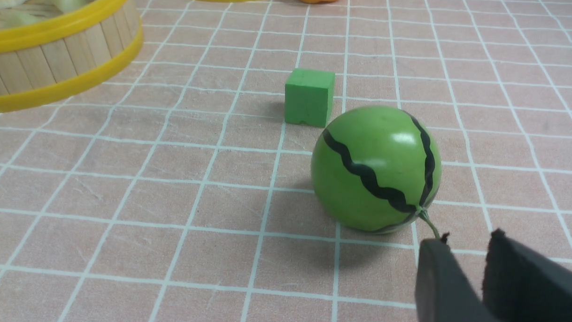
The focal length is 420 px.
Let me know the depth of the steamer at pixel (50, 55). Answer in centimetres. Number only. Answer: 36.6
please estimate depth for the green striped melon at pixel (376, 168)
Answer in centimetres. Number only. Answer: 22.2
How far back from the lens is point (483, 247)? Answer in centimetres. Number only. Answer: 26.2
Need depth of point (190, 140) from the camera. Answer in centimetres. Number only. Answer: 34.4
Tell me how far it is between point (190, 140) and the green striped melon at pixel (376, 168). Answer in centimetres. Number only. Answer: 17.6
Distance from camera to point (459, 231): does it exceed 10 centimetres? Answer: Yes.
